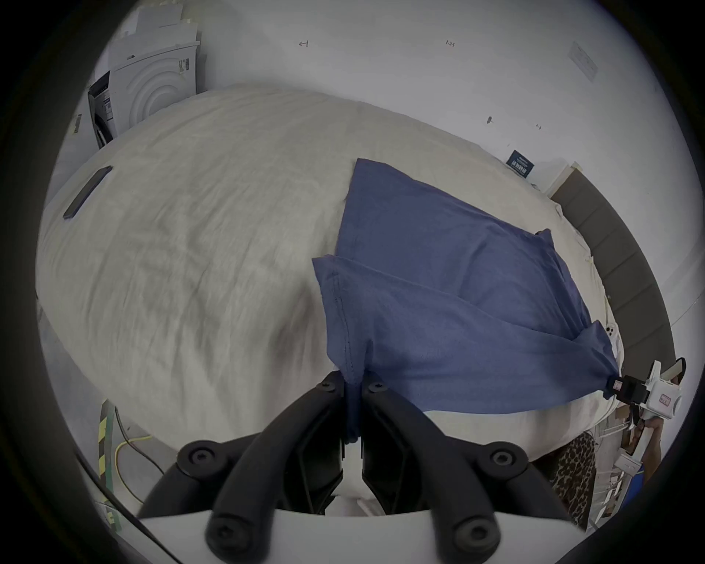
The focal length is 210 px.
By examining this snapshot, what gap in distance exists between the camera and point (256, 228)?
0.207 metres

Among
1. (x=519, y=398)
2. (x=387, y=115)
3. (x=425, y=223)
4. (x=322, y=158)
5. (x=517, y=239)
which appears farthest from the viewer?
(x=387, y=115)

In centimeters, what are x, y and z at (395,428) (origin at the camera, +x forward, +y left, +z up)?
(6.0, -1.5, -5.1)

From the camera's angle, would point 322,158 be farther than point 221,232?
Yes

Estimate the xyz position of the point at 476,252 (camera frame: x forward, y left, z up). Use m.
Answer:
(0.269, -0.181, 0.044)

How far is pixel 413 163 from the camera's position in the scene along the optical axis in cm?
38.0

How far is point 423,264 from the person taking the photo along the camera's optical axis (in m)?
0.233

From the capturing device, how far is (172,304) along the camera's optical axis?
14.4 centimetres

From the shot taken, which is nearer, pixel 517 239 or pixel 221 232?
pixel 221 232

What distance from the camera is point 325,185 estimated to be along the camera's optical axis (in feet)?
0.881

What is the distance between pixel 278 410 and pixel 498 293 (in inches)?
11.54

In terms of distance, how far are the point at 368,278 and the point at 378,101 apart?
1040 mm

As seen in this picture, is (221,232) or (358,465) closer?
(358,465)

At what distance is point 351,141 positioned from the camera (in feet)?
1.191

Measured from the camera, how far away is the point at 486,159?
0.672m

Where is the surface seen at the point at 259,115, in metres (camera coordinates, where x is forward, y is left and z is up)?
(0.378, 0.237, 0.424)

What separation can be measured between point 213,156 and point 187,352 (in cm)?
31.5

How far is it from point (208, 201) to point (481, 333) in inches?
14.44

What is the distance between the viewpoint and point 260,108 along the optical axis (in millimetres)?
410

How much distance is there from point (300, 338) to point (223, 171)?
0.889 feet

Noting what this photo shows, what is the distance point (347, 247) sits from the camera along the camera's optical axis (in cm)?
22.0

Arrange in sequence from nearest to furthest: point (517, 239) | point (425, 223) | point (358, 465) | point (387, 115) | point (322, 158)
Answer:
1. point (358, 465)
2. point (425, 223)
3. point (322, 158)
4. point (517, 239)
5. point (387, 115)

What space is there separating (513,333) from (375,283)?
199mm
